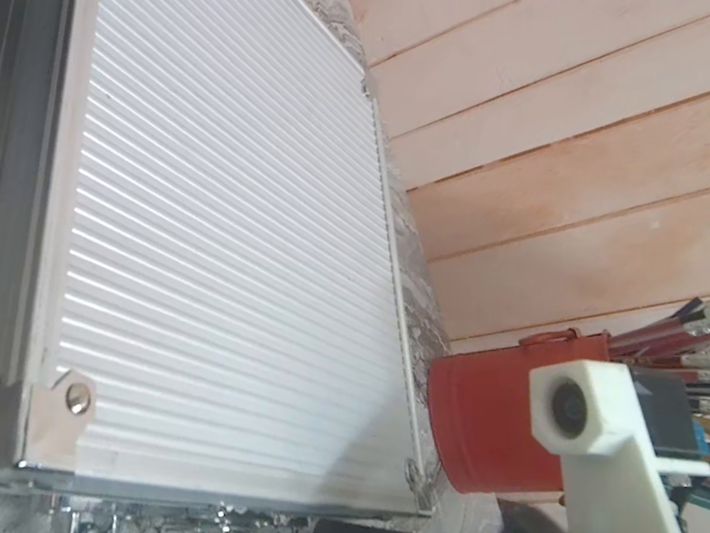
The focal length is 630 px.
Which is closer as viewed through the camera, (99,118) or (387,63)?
(99,118)

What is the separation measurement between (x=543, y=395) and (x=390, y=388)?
2.54 inches

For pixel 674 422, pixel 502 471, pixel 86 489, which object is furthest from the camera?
pixel 502 471

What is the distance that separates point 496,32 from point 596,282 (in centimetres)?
21.1

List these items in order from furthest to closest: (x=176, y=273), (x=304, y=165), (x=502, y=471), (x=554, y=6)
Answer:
1. (x=554, y=6)
2. (x=502, y=471)
3. (x=304, y=165)
4. (x=176, y=273)

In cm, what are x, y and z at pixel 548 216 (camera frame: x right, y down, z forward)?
(15.4, -4.3, 58.9)

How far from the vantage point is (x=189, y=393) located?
0.161m

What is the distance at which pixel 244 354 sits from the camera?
0.612ft

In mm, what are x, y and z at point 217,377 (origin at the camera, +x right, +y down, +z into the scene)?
(-38, 29, 173)

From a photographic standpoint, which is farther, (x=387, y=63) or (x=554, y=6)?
(x=387, y=63)

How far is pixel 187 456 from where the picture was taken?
15.6cm

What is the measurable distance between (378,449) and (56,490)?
143 mm

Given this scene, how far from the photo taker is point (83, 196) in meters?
0.139

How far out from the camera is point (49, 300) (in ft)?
0.405

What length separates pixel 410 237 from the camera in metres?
0.540

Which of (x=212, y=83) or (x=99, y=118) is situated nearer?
(x=99, y=118)

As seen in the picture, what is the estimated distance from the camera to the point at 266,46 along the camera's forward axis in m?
0.243

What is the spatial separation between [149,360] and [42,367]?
3.3 centimetres

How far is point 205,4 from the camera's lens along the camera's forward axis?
20.9 centimetres

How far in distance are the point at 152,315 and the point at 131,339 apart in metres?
0.010

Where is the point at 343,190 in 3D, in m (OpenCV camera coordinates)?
(-0.006, -0.031, 0.278)

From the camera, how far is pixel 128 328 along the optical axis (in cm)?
14.5

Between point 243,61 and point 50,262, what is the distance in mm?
124
